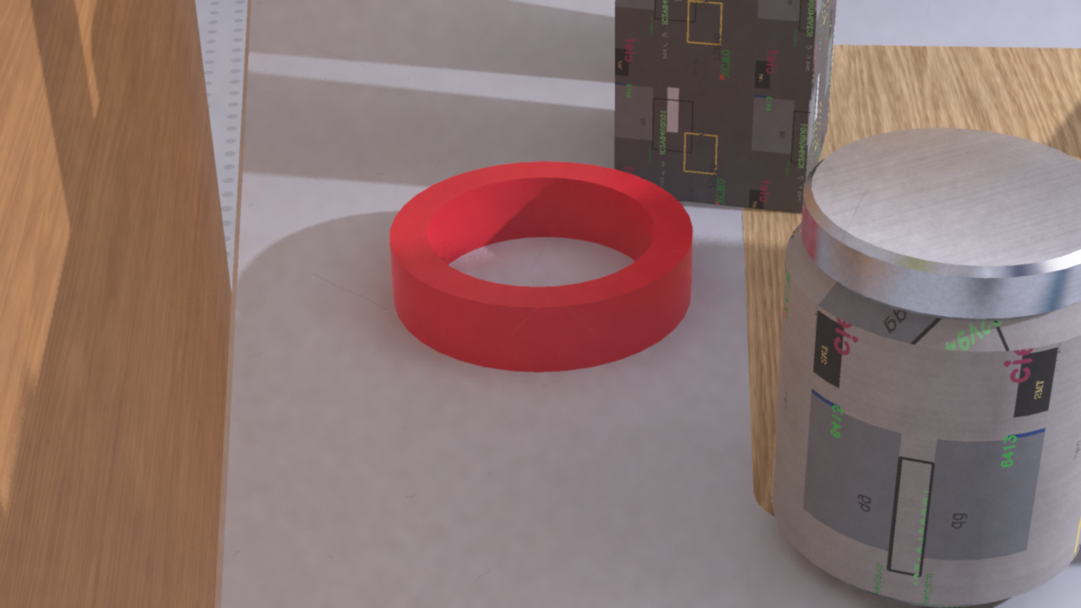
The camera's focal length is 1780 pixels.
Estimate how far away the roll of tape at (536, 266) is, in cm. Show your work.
True size ≈ 9.8 cm
Edge pixels: (391, 266), (691, 266)
Size in the image = 691 - 391 = 300 px
Depth = focal length · true size / size in the image = 1780 · 9.8 / 300 = 58.1 cm
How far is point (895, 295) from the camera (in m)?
0.421
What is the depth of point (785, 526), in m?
0.481
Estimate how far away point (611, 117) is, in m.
0.727
